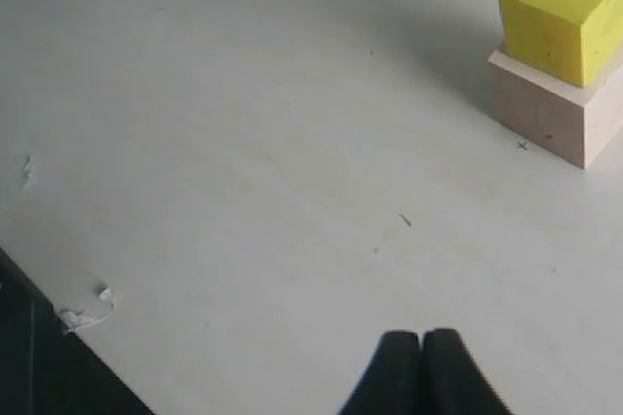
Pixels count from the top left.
Aiming the tool tip at the yellow cube near [567, 22] without moving forward requires 9.1 cm right and 3.1 cm up.
Straight-line range from the fingertips to the grained light-wood cube near [567, 119]: 35.9 cm.
Moving straight along its axis, the tool tip reaches the level of the yellow cube near [567, 22] after 29.4 cm.
